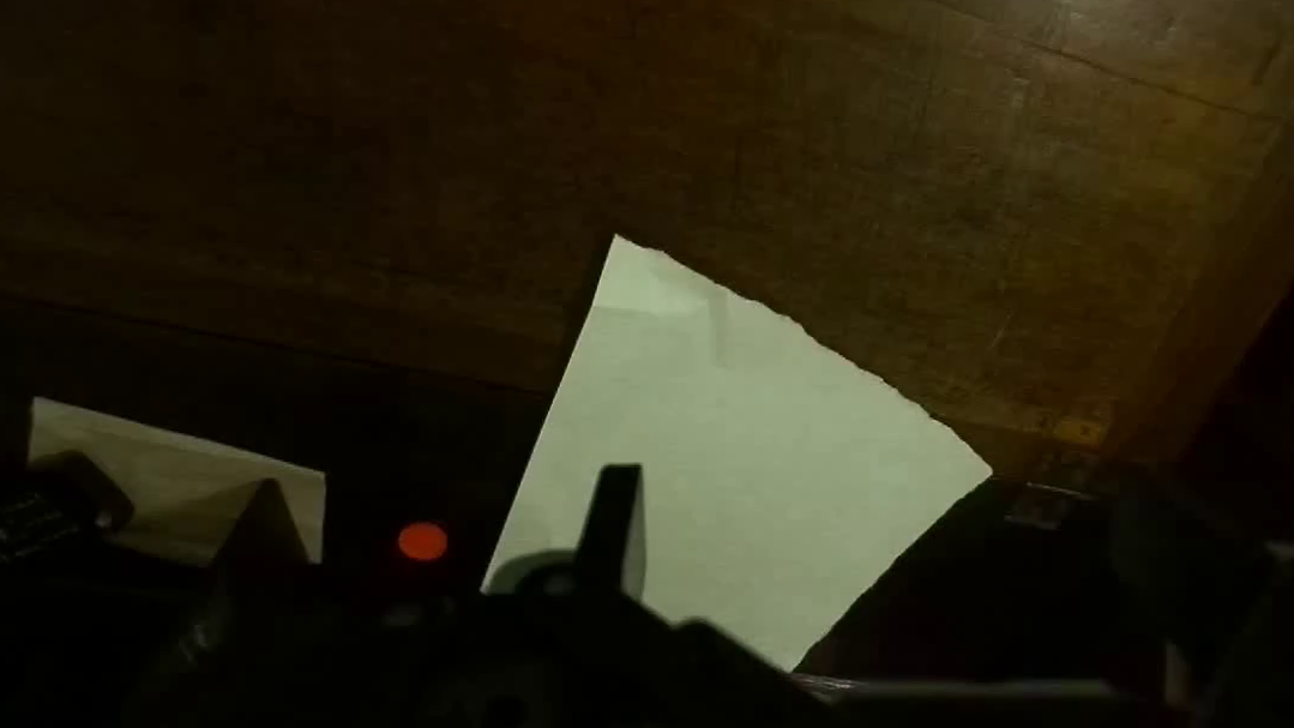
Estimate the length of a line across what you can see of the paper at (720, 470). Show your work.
Physical size ~ 28.0 cm
Opposite edges: (551, 406), (910, 543)
Apparent size = sqrt((910 - 551)**2 + (543 - 406)**2) = 384 px
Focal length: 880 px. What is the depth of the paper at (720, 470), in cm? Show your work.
Distance from the camera = focal length * physical size / apparent size = 880 * 28.0 / 384 = 64.2 cm
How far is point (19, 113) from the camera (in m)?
0.453
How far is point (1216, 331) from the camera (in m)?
0.554
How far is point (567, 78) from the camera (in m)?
0.452
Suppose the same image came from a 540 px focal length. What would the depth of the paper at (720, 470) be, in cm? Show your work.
Distance from the camera = focal length * physical size / apparent size = 540 * 28.0 / 384 = 39.4 cm
